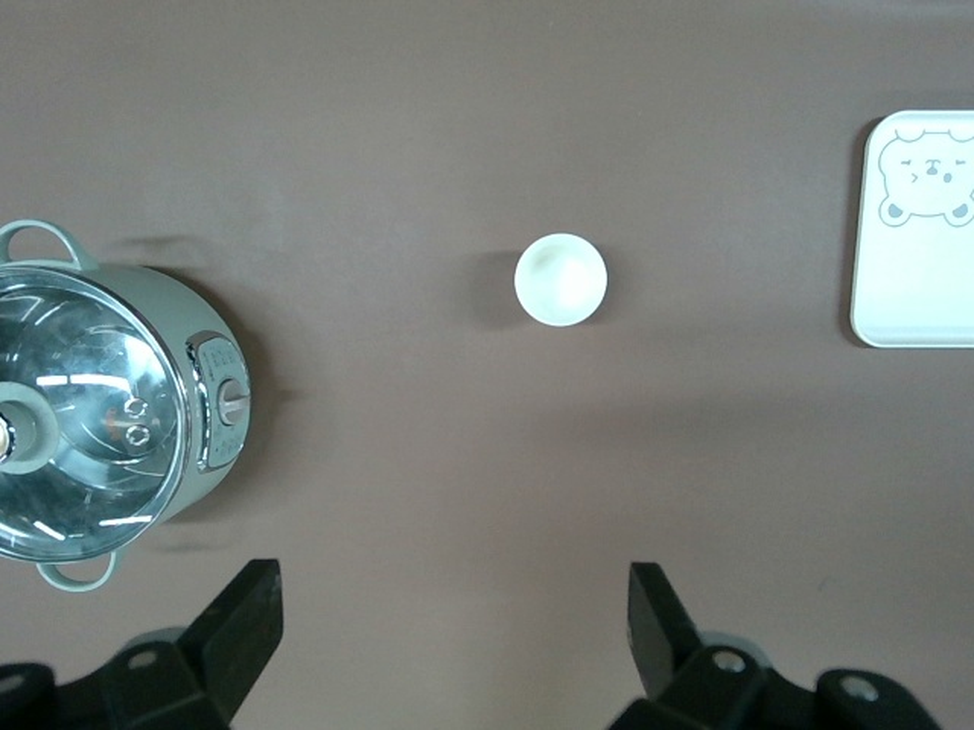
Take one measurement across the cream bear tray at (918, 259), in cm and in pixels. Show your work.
True size ~ 22.3 cm
Edge pixels: (907, 111), (907, 349)
Size in pixels = 349 - 111 = 238 px
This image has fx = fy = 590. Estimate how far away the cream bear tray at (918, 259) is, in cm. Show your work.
Depth = focal length * true size / size in pixels = 590 * 22.3 / 238 = 55.3 cm
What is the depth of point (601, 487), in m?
0.61
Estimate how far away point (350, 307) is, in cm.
58.3
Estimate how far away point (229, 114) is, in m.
0.56
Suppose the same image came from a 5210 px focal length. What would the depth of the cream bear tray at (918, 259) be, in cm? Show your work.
Depth = focal length * true size / size in pixels = 5210 * 22.3 / 238 = 488.2 cm
